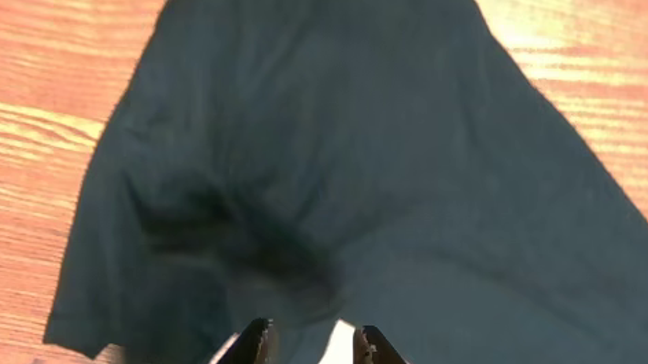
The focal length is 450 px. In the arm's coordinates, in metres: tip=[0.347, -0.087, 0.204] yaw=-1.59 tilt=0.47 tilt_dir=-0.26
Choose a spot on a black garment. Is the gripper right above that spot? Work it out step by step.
Black garment: pixel (342, 175)
Where the gripper would land: (280, 233)
Gap right in the image ≈ 0.042 m
Gap up in the image ≈ 0.040 m
Image right, in the arm's axes = (cos(yaw), sin(yaw)) = (cos(-1.59), sin(-1.59)) = (-0.019, -1.000)
Image up, in the arm's axes = (-sin(yaw), cos(yaw)) = (1.000, -0.019)
Move = gap right * image right + gap up * image up = 0.042 * (-0.019, -1.000) + 0.040 * (1.000, -0.019) = (0.039, -0.043) m
Target = tip + move = (0.347, -0.087) + (0.039, -0.043) = (0.386, -0.130) m
Length of the move = sqrt(0.039^2 + (-0.043)^2) = 0.058 m
Lined up (within 0.02 m)? 0.058 >= 0.02, so no
